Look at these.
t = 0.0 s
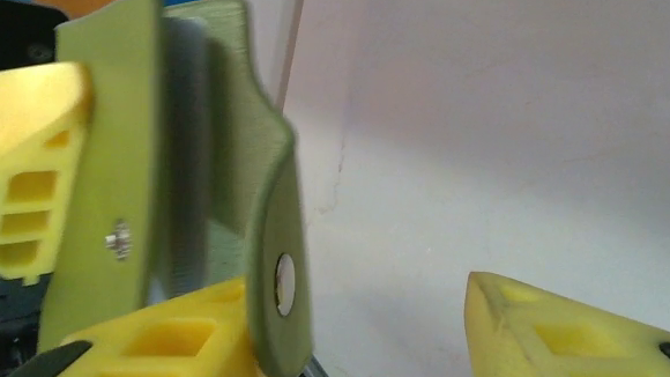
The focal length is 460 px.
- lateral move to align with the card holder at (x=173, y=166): 4.3 cm left
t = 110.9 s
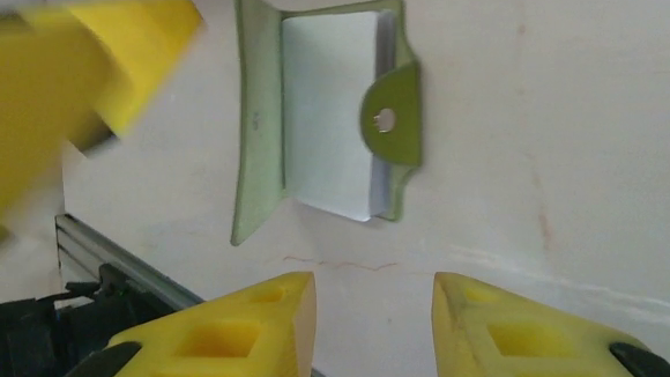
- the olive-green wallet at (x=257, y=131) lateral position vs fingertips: 5.7 cm left
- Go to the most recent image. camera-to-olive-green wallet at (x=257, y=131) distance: 22.6 cm
